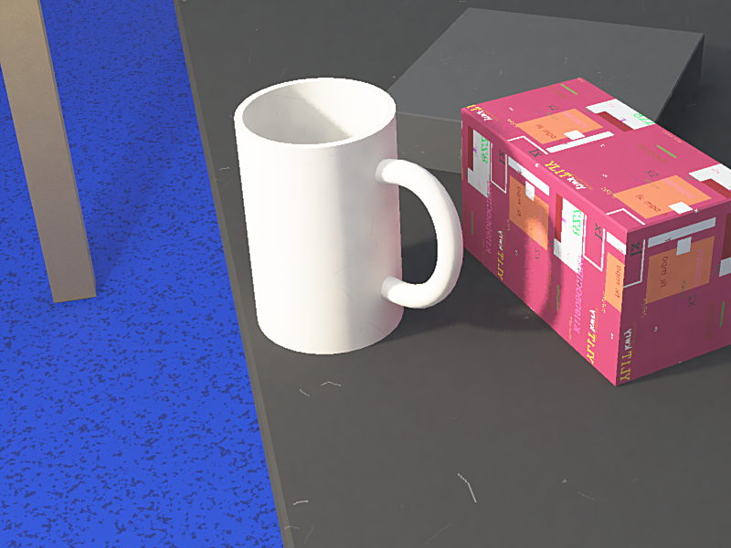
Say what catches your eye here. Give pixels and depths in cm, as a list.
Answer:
- mug (333,215): 49.8 cm

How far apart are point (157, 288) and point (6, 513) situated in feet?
1.763

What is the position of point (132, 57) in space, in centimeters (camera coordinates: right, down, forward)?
(-54.1, -50.1, 288.8)

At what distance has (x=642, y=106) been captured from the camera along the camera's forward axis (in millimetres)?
650

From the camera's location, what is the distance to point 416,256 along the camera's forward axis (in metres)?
0.597

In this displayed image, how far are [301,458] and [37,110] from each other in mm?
1480

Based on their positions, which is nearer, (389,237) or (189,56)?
(389,237)

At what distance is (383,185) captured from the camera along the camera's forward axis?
19.89 inches

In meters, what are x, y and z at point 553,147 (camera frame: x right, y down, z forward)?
(0.079, -0.053, 0.525)

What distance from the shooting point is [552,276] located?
0.528 metres

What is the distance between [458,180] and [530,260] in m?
0.126

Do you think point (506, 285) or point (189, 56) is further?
point (189, 56)

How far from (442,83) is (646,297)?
0.785 feet

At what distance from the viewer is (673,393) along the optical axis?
19.70 inches

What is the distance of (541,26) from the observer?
0.748 metres

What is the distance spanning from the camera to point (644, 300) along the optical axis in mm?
488

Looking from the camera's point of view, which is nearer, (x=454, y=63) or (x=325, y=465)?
(x=325, y=465)

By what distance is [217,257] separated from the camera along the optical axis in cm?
212.9
